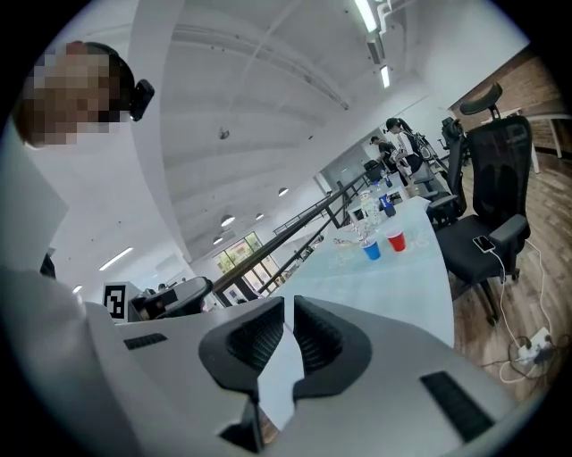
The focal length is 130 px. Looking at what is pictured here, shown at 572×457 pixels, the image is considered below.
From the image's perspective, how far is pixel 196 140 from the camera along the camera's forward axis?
234.4 centimetres

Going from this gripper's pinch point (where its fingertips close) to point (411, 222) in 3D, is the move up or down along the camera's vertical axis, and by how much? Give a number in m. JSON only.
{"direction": "up", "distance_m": 0.085}

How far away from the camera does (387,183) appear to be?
4.521ft

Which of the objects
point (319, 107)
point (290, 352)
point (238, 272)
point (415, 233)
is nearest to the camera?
point (290, 352)

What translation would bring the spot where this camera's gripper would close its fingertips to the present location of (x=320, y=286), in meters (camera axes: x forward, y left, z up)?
(0.497, -0.154, -0.218)

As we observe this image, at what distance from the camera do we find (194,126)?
2.002 metres

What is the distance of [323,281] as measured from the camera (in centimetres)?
62.8

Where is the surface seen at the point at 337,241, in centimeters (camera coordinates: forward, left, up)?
(93.9, -34.6, -9.0)

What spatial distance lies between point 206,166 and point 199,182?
0.629m

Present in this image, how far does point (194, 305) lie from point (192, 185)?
453.4cm

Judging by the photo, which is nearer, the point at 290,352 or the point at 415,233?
the point at 290,352

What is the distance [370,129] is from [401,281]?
19.532 ft

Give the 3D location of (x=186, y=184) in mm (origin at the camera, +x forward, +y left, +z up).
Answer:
(3262, 2984, 1299)

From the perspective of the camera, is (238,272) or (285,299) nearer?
(285,299)

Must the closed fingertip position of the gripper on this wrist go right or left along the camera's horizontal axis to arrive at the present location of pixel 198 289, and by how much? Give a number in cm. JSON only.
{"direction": "left", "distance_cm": 14.1}

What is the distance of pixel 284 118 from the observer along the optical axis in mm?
3387

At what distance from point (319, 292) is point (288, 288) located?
270mm

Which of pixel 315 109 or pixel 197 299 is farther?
pixel 315 109

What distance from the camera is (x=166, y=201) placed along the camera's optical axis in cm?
144.3

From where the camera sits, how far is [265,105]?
8.594 ft

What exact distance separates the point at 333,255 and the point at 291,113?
443.1 cm

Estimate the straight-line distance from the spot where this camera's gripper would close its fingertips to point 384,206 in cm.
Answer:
88.6

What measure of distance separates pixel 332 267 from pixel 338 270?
7.4 cm

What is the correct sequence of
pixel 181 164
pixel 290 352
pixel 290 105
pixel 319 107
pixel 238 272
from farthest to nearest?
pixel 319 107
pixel 290 105
pixel 181 164
pixel 238 272
pixel 290 352

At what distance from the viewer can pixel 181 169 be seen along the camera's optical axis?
2743 millimetres

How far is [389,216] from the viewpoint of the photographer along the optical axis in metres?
0.748

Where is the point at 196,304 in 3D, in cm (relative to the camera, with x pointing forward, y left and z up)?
(17.6, 15.0, -12.3)
